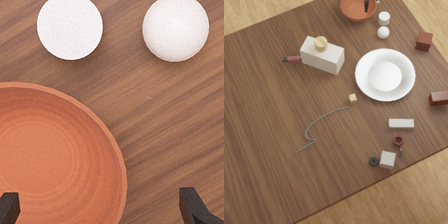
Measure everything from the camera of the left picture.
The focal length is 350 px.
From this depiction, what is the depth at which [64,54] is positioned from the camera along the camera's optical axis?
22.4cm

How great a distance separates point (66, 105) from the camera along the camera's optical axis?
23.9 cm

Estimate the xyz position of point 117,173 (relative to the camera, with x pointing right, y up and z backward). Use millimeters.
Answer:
(4, -41, -237)

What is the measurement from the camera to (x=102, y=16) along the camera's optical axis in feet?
0.81

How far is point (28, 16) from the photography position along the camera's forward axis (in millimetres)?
247

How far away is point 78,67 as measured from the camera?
257mm

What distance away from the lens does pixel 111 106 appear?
265 millimetres

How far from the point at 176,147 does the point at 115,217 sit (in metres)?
0.08

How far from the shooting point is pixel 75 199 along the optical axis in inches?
10.73

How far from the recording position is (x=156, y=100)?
265 mm

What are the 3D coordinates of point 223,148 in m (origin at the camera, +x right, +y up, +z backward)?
(0.088, -0.029, -0.276)

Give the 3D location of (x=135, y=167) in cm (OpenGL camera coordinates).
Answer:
(1.8, -4.4, -27.9)

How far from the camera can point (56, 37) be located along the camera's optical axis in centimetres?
22.1
